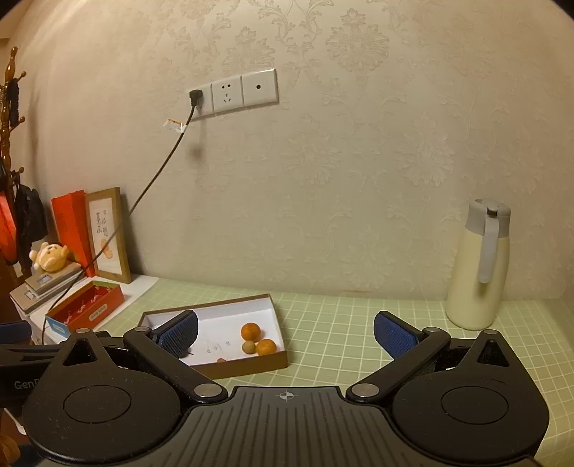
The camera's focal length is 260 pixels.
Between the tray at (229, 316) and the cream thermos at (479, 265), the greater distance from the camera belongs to the tray.
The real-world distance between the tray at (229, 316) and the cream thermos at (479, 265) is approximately 568 mm.
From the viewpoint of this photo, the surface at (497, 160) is 453 mm away.
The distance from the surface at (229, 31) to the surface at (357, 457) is 794 mm.
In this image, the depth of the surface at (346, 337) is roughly 537 mm.
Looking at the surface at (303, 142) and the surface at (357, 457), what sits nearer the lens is the surface at (357, 457).
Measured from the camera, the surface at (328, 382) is 432 mm away.
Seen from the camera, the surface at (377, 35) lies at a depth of 440 mm.
